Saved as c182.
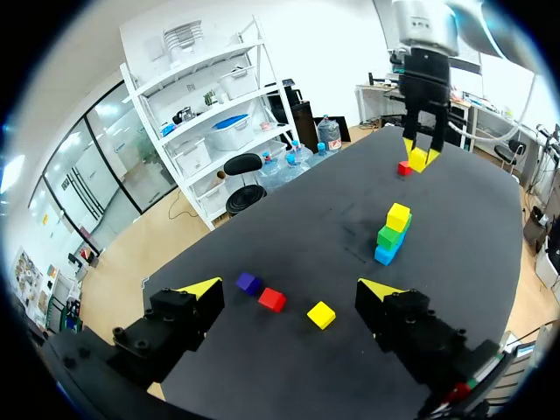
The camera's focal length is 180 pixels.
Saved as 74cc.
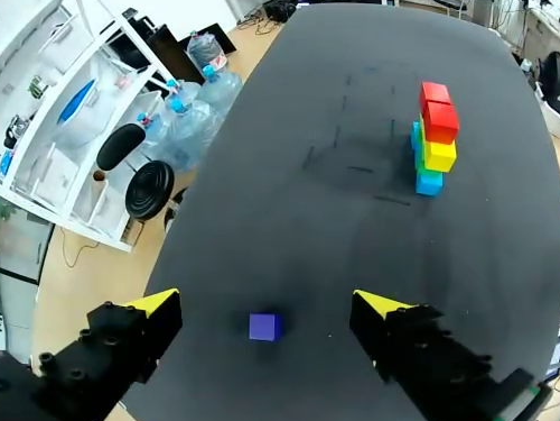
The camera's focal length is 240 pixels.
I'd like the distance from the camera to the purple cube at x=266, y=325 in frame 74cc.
9.4 inches.

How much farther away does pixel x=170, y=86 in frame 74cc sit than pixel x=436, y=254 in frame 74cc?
35.5 inches.

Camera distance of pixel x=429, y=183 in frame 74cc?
9.5 inches.

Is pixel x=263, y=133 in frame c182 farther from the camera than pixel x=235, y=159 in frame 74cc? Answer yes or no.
Yes.

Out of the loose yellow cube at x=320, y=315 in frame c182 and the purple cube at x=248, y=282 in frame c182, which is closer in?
The loose yellow cube.

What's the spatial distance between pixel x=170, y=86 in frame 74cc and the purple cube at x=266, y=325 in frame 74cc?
54.5 inches.

